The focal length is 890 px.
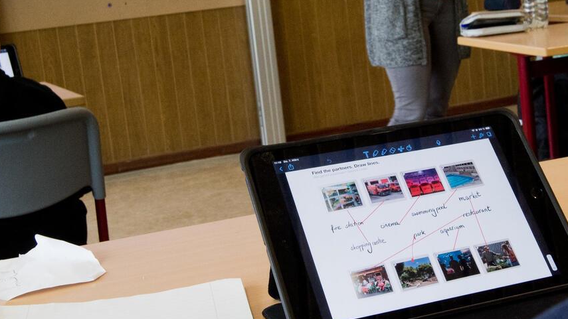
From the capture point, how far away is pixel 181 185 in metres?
4.48

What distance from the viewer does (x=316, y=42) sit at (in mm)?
4932

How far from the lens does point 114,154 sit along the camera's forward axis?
4.74 m

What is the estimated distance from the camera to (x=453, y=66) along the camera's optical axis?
3.52 metres

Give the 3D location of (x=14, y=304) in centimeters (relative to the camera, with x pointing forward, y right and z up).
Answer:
(102, -30, -16)

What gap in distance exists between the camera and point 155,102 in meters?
4.78

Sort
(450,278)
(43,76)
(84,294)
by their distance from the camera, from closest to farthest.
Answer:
(450,278)
(84,294)
(43,76)

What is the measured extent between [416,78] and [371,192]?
2491 millimetres

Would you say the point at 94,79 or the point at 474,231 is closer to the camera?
the point at 474,231

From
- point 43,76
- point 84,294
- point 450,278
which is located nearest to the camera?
point 450,278

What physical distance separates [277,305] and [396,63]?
8.17 feet

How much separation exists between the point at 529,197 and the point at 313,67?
13.3ft

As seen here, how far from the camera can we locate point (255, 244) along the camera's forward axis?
3.74 feet

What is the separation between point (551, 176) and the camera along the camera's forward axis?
1277 mm

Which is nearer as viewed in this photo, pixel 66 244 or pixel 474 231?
pixel 474 231

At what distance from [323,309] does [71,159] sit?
4.51ft

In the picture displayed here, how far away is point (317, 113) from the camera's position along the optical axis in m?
5.03

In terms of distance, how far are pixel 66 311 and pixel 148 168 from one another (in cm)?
390

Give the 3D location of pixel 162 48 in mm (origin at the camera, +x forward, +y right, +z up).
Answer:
(4743, -638, 588)

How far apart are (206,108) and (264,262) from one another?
12.6 ft

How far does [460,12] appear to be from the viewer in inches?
136

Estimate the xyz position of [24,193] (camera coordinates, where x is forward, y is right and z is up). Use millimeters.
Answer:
(2060, -582, -75)

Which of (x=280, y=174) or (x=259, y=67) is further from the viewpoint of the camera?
(x=259, y=67)
